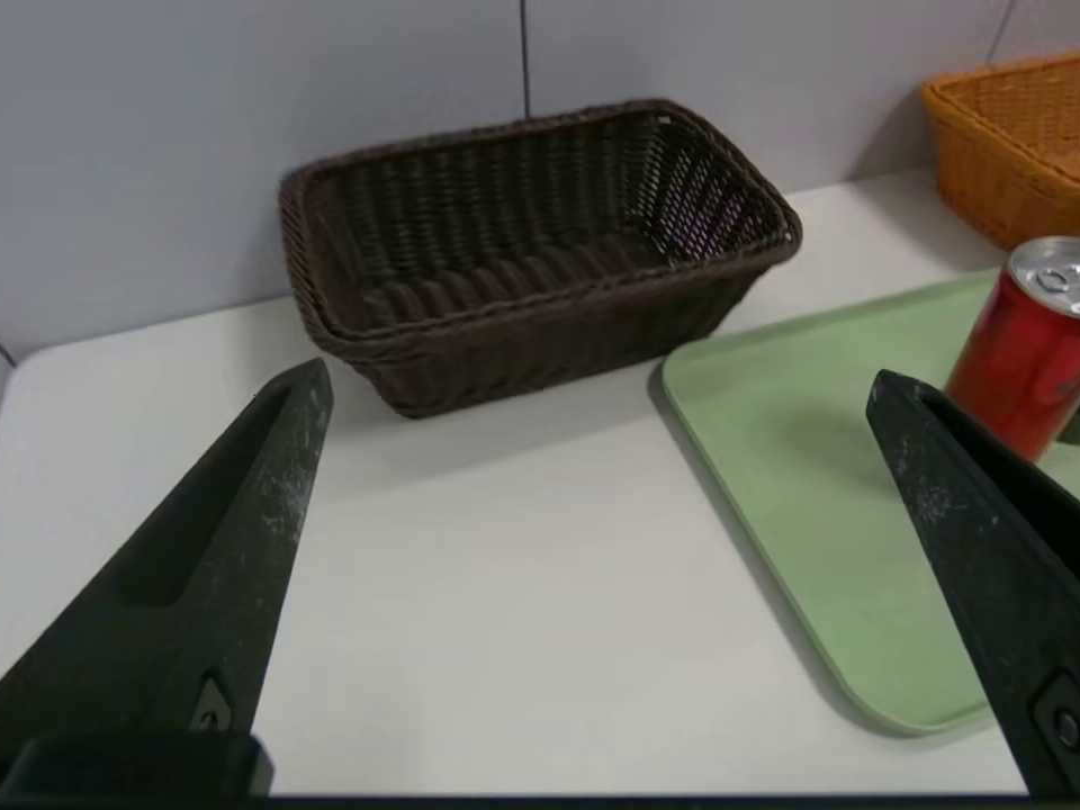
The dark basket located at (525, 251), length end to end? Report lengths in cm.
It measures roughly 29.9 cm.
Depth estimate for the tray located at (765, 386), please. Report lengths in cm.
That's 47.7 cm.
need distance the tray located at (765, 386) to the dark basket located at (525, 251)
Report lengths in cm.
I'd say 21.2 cm.
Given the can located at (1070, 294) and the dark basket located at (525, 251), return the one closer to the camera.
The can sits closer.
